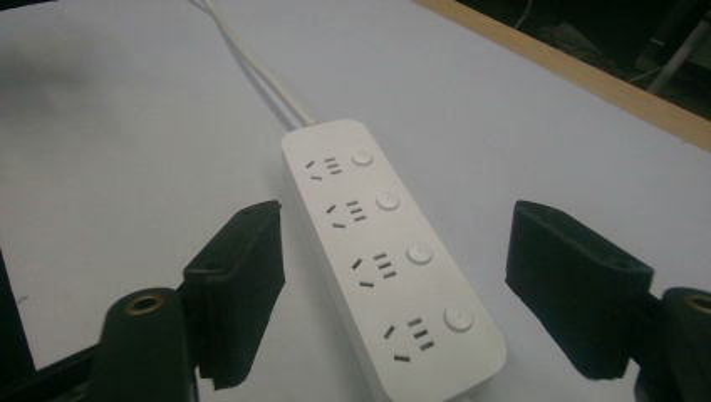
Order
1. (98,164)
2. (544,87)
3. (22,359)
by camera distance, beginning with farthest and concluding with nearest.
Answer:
(544,87)
(98,164)
(22,359)

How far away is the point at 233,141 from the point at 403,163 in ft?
0.471

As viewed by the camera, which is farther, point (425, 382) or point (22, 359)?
point (22, 359)

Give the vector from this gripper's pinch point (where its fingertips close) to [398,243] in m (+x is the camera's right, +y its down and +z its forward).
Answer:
(0.017, 0.019, 0.102)

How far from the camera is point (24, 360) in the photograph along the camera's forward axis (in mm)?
190

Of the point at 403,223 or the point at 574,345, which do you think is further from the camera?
the point at 403,223

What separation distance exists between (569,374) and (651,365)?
170mm

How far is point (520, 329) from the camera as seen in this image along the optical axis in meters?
0.219

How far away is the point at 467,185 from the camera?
11.52 inches

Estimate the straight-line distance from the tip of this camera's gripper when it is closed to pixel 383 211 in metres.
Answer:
0.117

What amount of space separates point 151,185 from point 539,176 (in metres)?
0.308

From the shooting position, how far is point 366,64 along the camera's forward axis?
15.67 inches

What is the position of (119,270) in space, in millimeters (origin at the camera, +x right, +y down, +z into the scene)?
(-147, 44, 227)

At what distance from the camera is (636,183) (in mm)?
306

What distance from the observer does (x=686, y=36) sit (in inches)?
57.39

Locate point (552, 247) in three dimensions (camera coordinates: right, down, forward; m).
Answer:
(0.045, 0.011, 0.083)

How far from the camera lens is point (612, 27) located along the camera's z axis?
5.524 feet

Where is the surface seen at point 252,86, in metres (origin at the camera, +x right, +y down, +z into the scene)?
(-0.101, -0.113, 0.358)

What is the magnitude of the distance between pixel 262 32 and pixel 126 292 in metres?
0.331

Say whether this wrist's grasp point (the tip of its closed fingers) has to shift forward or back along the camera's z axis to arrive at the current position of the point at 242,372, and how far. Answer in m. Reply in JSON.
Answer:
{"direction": "back", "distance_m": 0.039}

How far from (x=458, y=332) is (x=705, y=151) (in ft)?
1.101

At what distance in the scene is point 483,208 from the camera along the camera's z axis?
278mm

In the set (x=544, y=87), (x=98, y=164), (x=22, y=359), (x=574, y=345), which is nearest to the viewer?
(x=574, y=345)

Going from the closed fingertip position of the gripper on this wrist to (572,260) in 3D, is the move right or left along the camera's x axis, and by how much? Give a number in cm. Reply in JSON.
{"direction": "right", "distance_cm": 3.8}

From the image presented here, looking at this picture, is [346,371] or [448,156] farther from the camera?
[448,156]

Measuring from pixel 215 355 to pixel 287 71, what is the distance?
1.157ft

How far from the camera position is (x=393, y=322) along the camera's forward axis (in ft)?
0.606
